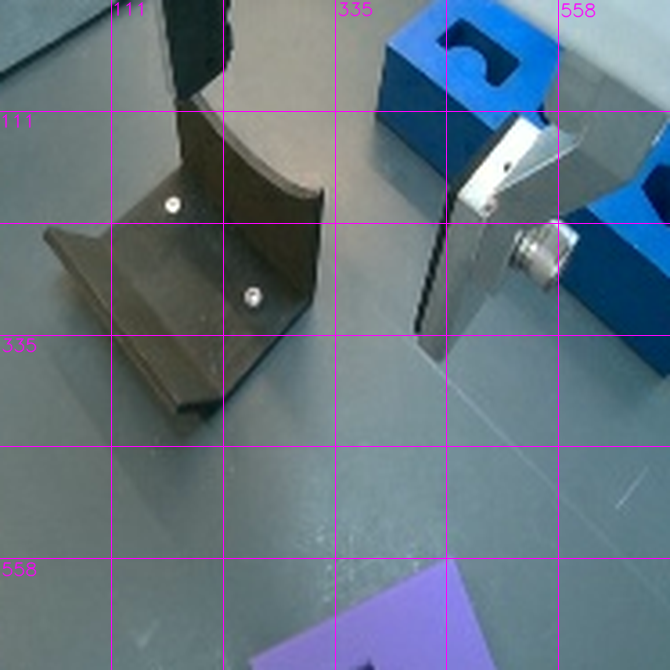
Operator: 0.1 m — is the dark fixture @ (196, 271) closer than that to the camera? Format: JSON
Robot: {"answer": false}
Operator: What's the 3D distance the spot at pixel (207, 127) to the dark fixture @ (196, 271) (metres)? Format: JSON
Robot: {"answer_m": 0.066}
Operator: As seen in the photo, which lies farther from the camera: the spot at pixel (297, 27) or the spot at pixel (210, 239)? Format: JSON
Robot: {"answer": "spot at pixel (297, 27)"}
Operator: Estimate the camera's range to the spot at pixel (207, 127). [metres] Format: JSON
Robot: {"answer_m": 0.325}
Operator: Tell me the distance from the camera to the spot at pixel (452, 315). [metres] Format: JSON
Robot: {"answer_m": 0.130}
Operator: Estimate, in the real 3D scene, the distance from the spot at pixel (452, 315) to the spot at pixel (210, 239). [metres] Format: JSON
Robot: {"answer_m": 0.248}
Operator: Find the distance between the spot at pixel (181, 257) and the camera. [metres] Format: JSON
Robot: {"answer_m": 0.342}
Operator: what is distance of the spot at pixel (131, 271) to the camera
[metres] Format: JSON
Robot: {"answer_m": 0.335}
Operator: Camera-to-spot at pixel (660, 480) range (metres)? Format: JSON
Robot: {"answer_m": 0.324}
